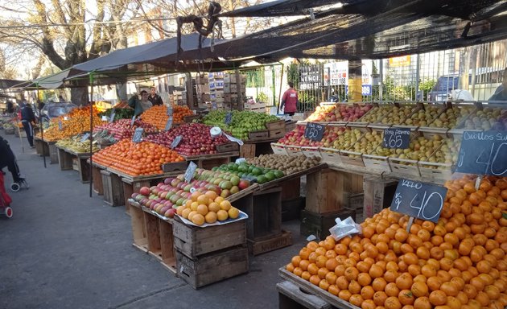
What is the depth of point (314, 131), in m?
5.99
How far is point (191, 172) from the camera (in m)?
5.11
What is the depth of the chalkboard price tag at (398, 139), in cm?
477.7
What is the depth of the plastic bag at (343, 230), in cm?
312.1
